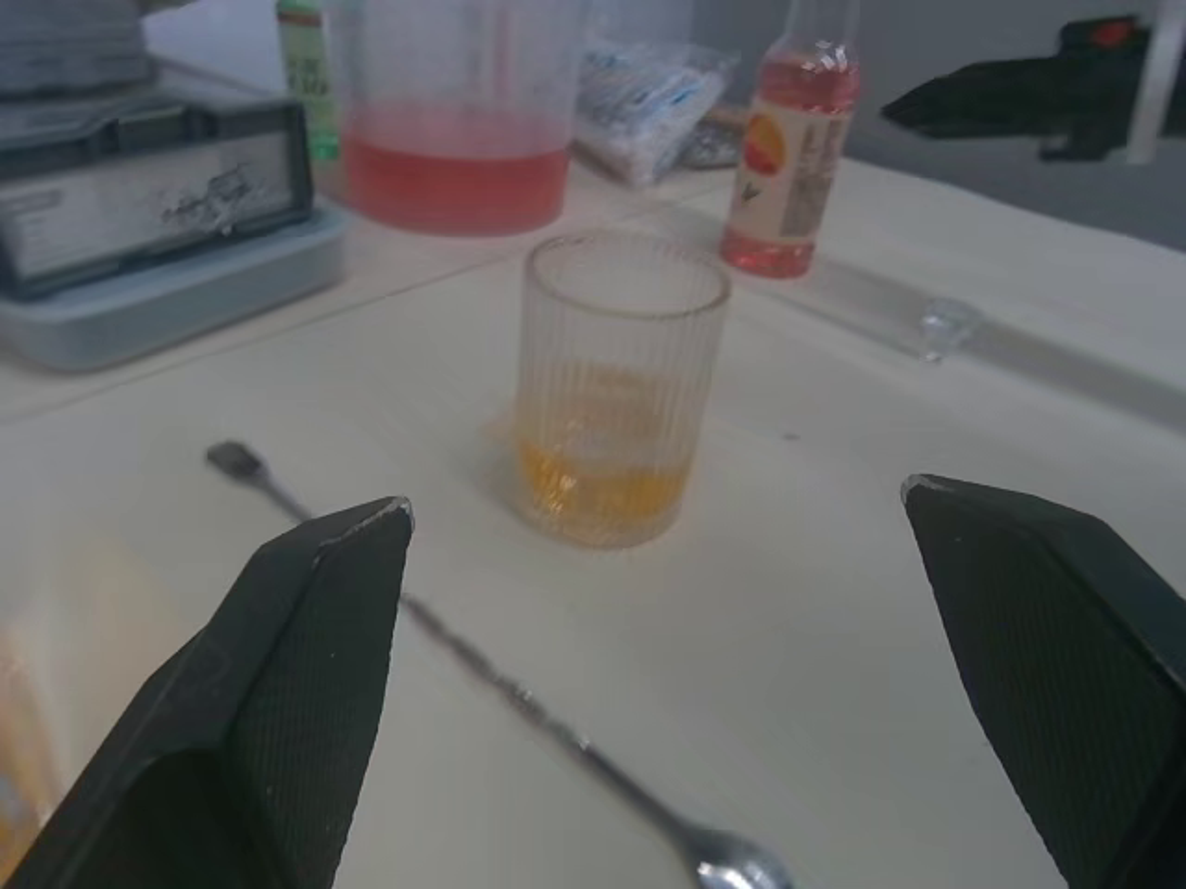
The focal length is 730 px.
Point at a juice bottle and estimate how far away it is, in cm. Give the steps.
Location: (808, 78)
Endpoints: (749, 124), (841, 145)
Size in pixels = sqrt((841 - 749)^2 + (145 - 124)^2) = 94 px
Physical size ≈ 5.8 cm
Distance = focal length * physical size / size in pixels = 730 * 5.8 / 94 = 45.0 cm
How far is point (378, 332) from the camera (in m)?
0.375
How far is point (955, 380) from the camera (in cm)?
38.8
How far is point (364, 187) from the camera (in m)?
0.481
